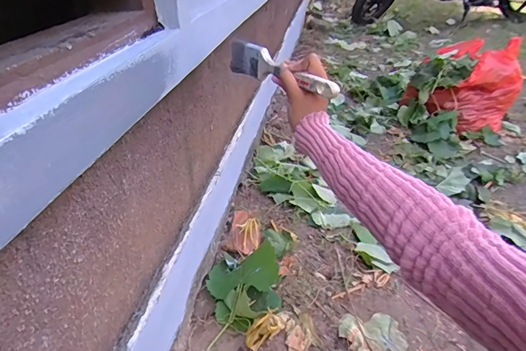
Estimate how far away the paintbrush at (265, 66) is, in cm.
57.0
